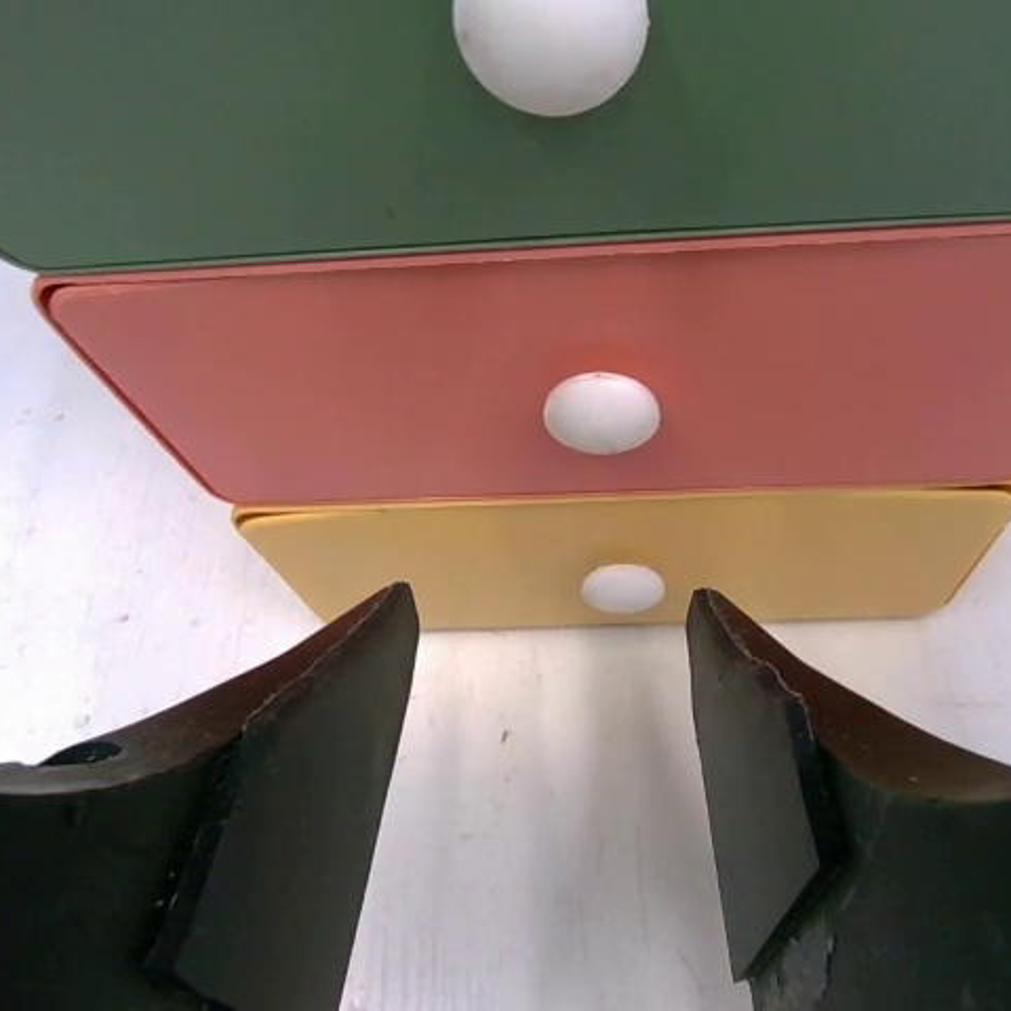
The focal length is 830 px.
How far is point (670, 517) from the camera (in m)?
0.189
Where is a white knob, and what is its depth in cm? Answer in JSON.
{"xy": [599, 411], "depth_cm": 14.7}
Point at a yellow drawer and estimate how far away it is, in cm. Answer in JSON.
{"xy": [801, 557], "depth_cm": 20.3}
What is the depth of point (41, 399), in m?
0.323
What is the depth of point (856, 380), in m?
0.146
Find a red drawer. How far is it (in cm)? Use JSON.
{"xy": [908, 357], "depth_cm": 14.1}
